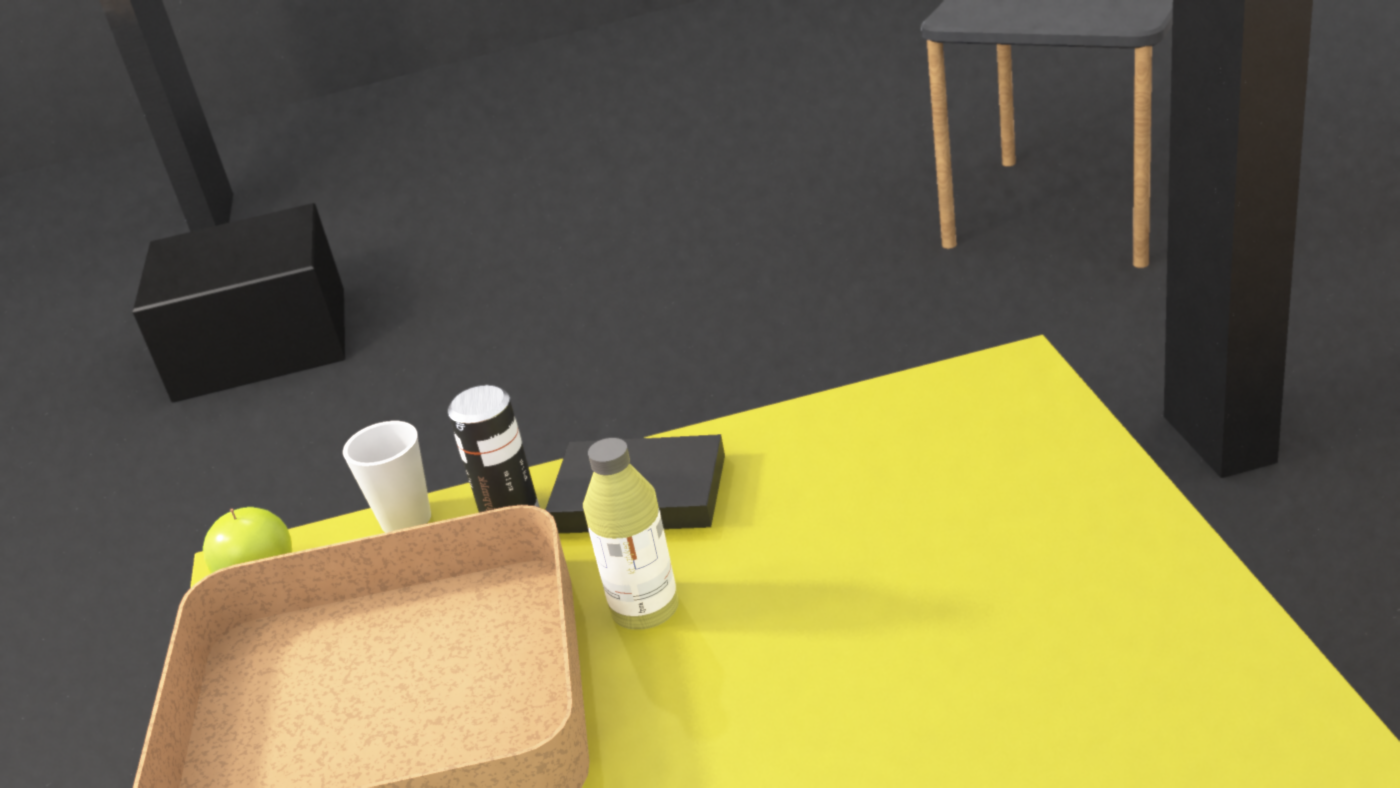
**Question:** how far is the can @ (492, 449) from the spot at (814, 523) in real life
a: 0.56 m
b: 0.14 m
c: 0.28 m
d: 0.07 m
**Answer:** c

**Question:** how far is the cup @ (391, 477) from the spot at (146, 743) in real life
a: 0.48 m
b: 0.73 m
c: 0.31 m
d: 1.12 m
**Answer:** c

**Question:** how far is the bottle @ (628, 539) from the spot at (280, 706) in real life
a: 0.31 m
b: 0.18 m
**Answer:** a

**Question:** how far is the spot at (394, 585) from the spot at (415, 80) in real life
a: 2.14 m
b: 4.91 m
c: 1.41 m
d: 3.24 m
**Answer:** d

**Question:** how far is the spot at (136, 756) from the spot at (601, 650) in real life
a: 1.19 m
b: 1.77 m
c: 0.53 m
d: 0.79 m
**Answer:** a

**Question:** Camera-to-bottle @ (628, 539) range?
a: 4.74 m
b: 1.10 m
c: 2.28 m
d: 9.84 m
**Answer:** b

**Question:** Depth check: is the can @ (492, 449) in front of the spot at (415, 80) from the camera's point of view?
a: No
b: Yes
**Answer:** b

